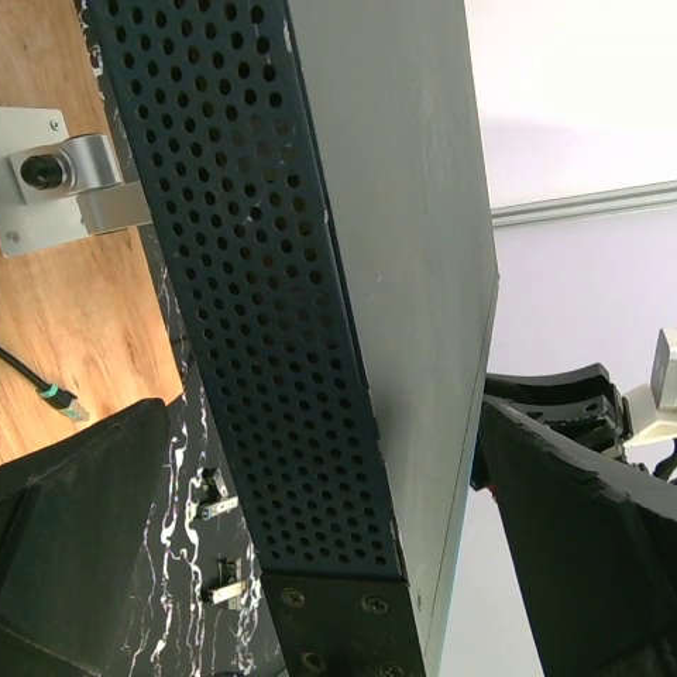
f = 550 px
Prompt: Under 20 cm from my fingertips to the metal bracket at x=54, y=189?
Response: Nope

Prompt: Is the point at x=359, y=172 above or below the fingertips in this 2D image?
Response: Above

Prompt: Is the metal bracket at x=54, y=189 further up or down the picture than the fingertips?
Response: Up

